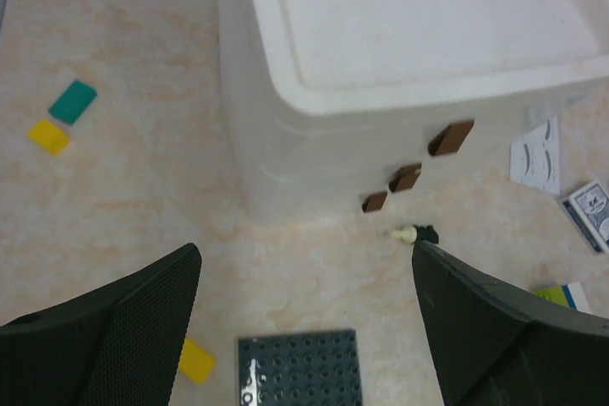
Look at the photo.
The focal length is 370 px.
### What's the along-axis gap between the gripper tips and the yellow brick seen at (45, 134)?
22cm or so.

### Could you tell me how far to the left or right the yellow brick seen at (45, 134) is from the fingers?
From here, 28cm left.

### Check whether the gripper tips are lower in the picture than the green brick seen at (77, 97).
Yes.

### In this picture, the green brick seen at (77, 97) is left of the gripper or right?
Looks like left.

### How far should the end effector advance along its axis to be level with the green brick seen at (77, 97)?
Close to 28cm.

